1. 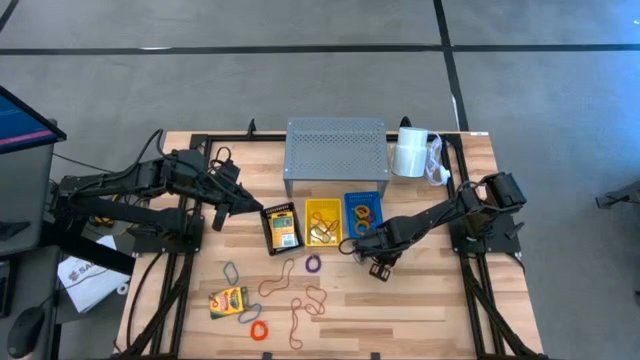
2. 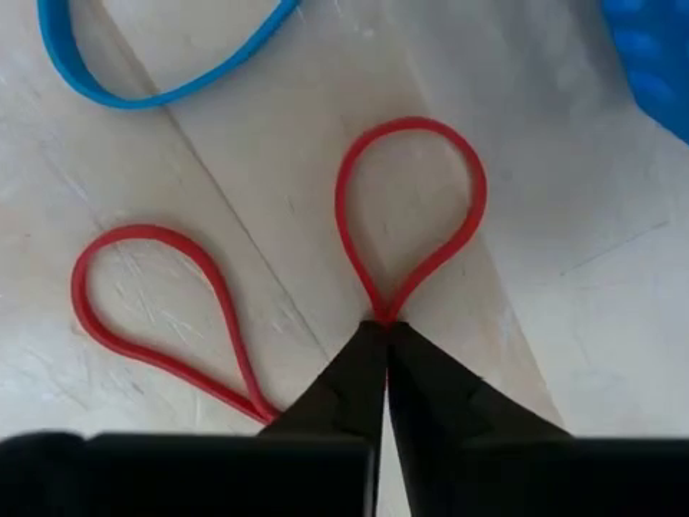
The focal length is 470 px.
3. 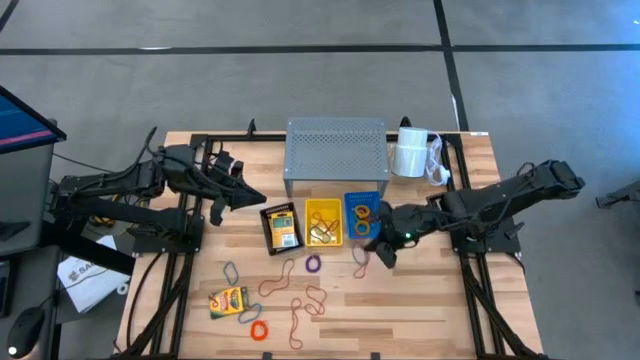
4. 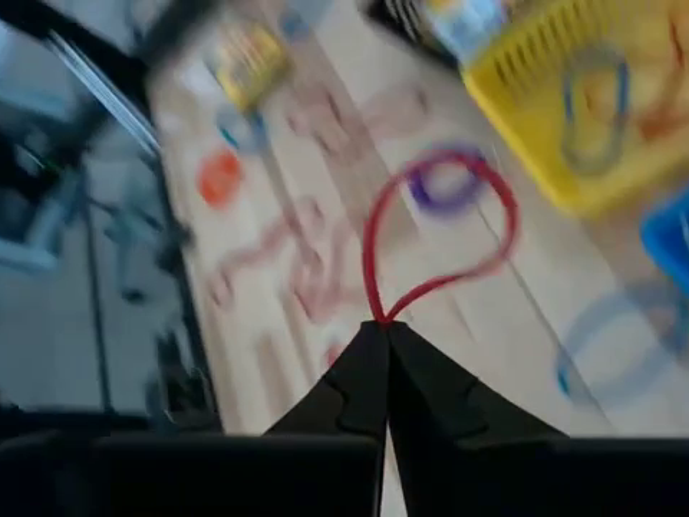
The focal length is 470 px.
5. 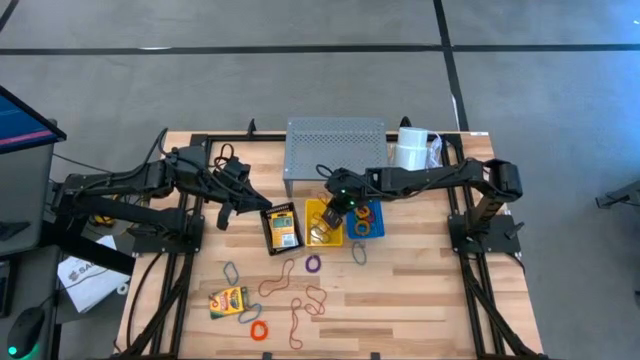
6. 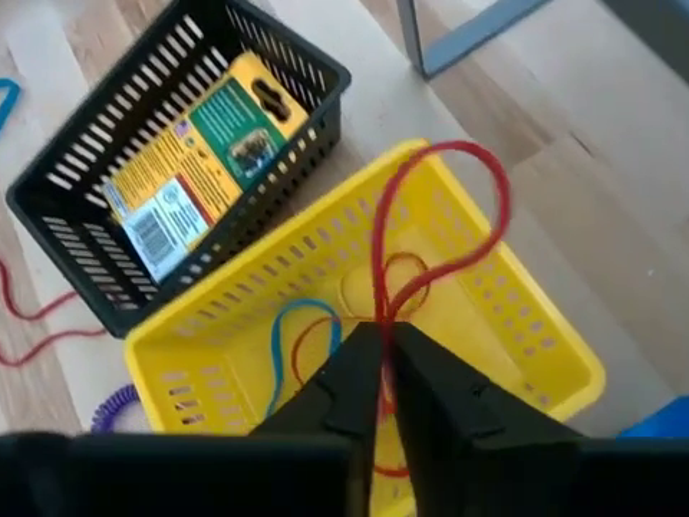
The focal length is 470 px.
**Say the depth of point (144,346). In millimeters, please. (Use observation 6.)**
198 mm

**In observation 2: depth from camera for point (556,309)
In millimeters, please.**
95 mm

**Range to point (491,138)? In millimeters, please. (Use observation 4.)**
318 mm

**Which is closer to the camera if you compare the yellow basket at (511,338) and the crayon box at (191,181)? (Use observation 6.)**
the yellow basket

